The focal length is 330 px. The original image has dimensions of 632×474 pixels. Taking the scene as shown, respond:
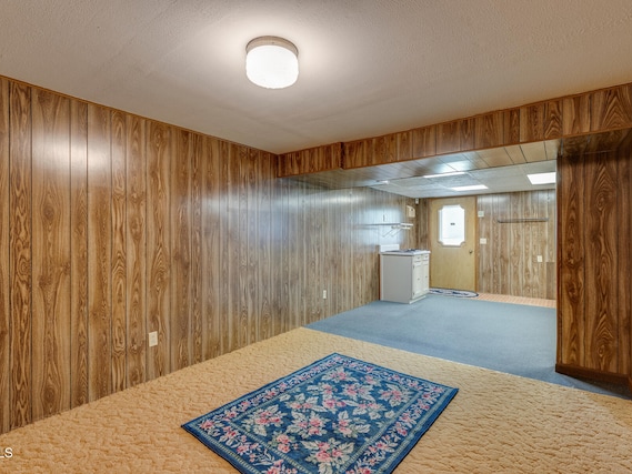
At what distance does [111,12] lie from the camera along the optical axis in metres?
1.42

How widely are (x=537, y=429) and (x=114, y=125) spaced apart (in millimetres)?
3589

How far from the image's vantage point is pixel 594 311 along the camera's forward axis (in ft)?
9.31

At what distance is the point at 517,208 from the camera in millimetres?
6560

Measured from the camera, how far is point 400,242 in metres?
7.07

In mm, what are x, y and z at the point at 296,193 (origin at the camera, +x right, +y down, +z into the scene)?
(-261, -559, 4289)

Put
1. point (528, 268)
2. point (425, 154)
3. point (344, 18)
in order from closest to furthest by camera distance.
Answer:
point (344, 18), point (425, 154), point (528, 268)

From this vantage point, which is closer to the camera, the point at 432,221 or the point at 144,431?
the point at 144,431

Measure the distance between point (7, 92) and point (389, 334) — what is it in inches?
159

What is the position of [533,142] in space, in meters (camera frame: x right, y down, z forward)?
(1.61, -0.70, 2.48)

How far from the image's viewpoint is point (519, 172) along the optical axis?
440 cm

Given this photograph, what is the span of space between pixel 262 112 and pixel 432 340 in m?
3.02

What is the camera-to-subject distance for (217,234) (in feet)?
10.8

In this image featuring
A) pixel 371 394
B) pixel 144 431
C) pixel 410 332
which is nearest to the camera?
pixel 144 431

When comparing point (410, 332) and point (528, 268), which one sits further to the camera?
point (528, 268)

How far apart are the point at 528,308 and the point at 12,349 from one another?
6.31 metres

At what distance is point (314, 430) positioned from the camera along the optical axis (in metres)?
2.04

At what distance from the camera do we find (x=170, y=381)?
2743 mm

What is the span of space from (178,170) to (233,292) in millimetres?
1343

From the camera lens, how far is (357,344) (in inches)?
145

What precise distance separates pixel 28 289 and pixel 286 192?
8.73 ft

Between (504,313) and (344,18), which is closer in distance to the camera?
(344,18)

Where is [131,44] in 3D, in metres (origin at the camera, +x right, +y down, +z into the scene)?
(-0.93, -0.97, 1.66)
